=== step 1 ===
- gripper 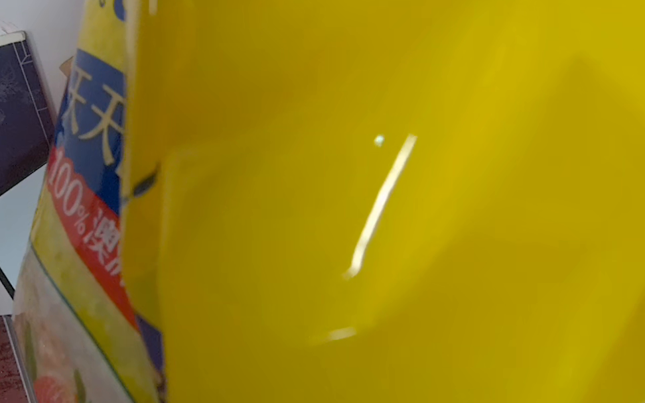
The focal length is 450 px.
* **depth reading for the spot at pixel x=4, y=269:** 31.4 centimeters
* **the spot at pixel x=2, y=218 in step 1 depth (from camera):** 31.0 centimeters
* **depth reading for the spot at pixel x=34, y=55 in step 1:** 29.2 centimeters
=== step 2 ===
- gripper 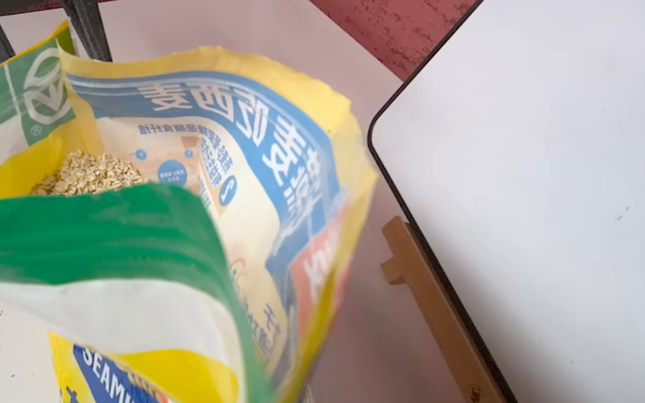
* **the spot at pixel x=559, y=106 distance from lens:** 34.0 centimeters
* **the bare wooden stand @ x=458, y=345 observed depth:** 33.7 centimeters
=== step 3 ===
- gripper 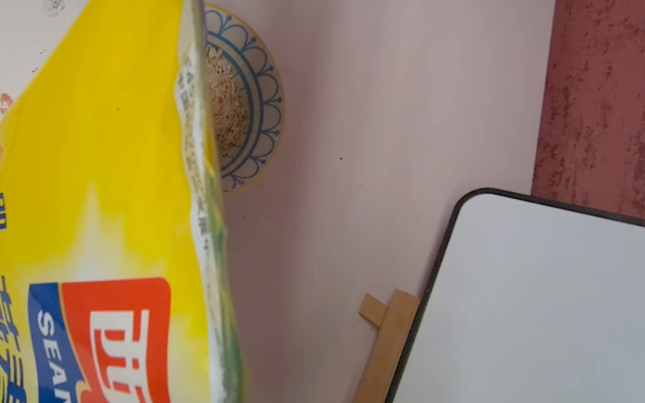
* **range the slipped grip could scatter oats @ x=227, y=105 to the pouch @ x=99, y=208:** 20.1 centimeters
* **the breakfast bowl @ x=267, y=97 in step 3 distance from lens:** 31.6 centimeters
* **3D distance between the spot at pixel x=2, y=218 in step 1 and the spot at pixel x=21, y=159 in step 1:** 6.3 centimeters
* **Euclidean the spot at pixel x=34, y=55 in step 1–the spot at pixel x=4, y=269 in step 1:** 15.9 centimeters
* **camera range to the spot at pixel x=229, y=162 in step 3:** 31.2 centimeters
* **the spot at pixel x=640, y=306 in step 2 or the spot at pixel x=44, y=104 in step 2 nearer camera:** The spot at pixel x=44, y=104 in step 2
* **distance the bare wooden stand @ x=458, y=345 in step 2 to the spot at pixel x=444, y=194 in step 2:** 11.1 centimeters
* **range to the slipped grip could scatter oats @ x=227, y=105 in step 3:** 30.9 centimeters
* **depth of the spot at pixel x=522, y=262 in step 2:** 33.6 centimeters
